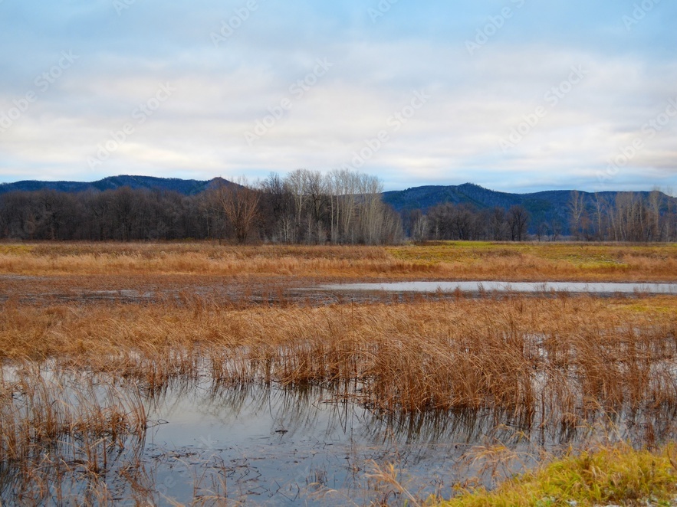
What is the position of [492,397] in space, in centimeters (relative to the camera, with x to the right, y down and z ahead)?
(280, 263, 921)

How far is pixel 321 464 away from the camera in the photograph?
22.3 feet

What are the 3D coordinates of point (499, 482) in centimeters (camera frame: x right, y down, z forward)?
(186, 265, 585)

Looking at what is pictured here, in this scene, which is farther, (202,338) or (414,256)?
(414,256)

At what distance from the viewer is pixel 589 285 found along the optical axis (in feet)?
99.5

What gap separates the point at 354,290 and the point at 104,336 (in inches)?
599

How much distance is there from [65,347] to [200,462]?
6610 millimetres

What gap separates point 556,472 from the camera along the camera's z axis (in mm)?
5711

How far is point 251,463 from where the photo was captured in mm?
6806

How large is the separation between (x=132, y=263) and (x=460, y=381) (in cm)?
3223

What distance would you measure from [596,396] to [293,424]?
5488 mm

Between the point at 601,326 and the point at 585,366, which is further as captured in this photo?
the point at 601,326

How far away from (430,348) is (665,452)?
434cm

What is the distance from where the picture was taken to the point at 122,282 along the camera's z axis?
27.8 meters

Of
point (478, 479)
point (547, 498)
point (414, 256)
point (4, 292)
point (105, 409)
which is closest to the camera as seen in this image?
point (547, 498)

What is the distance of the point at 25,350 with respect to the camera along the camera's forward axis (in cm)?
1133

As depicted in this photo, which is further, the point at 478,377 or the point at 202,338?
the point at 202,338

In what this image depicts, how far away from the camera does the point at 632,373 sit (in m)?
9.49

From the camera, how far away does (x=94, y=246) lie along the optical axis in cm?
6514

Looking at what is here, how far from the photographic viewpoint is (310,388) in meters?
10.4

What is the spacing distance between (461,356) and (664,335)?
7245 millimetres

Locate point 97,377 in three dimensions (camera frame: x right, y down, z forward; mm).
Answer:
(-4761, 2452, 9921)

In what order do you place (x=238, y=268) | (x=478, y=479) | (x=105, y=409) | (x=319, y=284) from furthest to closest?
(x=238, y=268)
(x=319, y=284)
(x=105, y=409)
(x=478, y=479)
